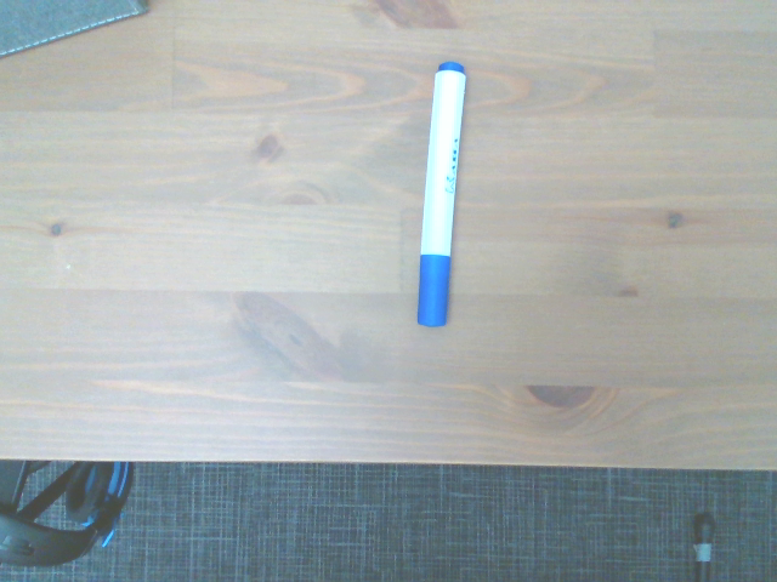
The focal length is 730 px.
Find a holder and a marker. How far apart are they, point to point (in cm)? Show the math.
Holder: at (67, 22), depth ≈ 37.0 cm
Marker: at (437, 195), depth ≈ 35.9 cm
Difference in the image plane ≈ 20.3 cm
Depth difference = 37.0 - 35.9 = 1.1 cm
Straight-line distance = sqrt(difference in the image plane^2 + depth difference^2) = sqrt(20.3^2 + 1.1^2) = 20.3 cm
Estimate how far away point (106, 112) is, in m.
0.37
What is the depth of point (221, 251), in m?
0.37
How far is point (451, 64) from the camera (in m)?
0.36
